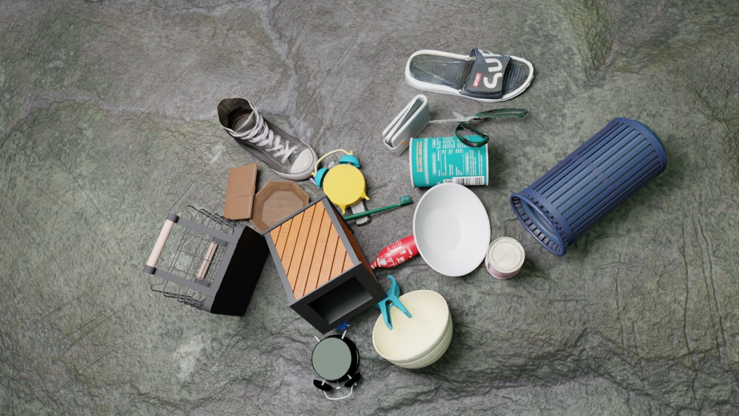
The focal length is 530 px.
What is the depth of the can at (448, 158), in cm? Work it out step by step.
Edge pixels: (409, 162), (488, 159)
Actual size parallel to the image plane ≈ 15.5 cm
Apparent size = √((488 − 409)² + (162 − 159)²) = 79 px
Distance from the camera = focal length × actual size / apparent size = 530 × 15.5 / 79 = 104.0 cm
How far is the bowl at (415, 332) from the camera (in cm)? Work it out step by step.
Edge pixels: (372, 330), (453, 330)
Actual size parallel to the image plane ≈ 14.4 cm
Apparent size = 453 − 372 = 81 px
Distance from the camera = focal length × actual size / apparent size = 530 × 14.4 / 81 = 94.2 cm
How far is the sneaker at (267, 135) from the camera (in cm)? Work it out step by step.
Edge pixels: (217, 104), (311, 173)
Actual size parallel to the image plane ≈ 24.4 cm
Apparent size = √((311 − 217)² + (173 − 104)²) = 117 px
Distance from the camera = focal length × actual size / apparent size = 530 × 24.4 / 117 = 110.5 cm
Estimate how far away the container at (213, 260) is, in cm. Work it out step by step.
Edge pixels: (154, 243), (257, 283)
Actual size parallel to the image plane ≈ 20.8 cm
Apparent size = √((257 − 154)² + (283 − 243)²) = 110 px
Distance from the camera = focal length × actual size / apparent size = 530 × 20.8 / 110 = 100.2 cm
